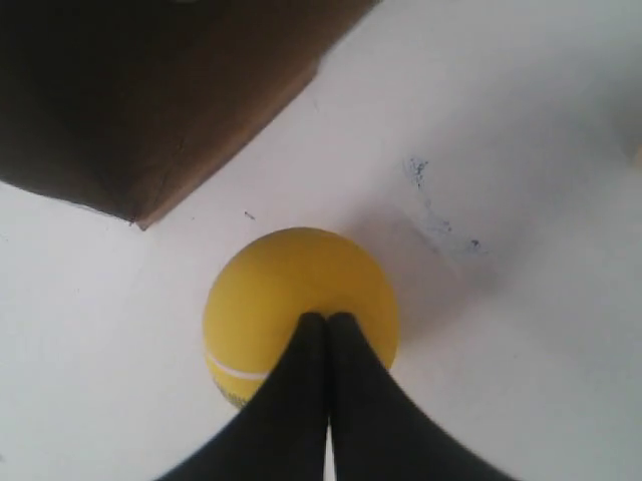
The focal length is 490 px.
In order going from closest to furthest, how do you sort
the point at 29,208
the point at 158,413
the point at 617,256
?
the point at 617,256, the point at 158,413, the point at 29,208

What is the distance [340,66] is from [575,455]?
0.530 feet

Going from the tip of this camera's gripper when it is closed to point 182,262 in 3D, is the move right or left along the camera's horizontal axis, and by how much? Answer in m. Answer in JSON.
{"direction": "left", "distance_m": 0.059}

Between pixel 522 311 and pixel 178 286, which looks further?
pixel 178 286

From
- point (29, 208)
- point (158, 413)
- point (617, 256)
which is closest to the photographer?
point (617, 256)

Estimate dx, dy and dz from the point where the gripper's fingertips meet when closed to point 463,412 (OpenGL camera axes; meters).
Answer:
(0.044, -0.029, -0.037)

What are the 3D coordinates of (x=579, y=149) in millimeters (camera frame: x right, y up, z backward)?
(88, 23, -168)

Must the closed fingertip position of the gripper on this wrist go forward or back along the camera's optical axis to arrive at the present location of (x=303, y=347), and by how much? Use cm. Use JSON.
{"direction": "back", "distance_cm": 2.3}

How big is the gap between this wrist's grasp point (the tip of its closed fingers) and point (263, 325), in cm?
1.6

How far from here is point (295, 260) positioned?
0.126 m

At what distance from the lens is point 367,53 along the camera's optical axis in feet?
0.679

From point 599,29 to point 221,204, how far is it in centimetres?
15.7

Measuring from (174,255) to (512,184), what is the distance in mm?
137

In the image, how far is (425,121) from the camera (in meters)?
0.189

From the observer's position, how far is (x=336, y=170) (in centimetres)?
19.6

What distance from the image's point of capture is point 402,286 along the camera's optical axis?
0.174 meters

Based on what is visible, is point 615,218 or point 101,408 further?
point 101,408

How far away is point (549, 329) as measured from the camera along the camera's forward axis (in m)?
0.156

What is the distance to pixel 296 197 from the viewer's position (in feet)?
0.651

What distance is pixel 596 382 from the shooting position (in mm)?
148

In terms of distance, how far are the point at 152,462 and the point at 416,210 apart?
136mm

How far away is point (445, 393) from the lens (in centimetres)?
16.0

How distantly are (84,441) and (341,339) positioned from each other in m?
0.153

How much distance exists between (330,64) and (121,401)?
162 millimetres

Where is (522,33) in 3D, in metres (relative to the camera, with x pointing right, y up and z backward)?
(0.076, 0.069, -0.187)

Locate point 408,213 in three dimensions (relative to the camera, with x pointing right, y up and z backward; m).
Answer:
(0.033, 0.002, -0.181)
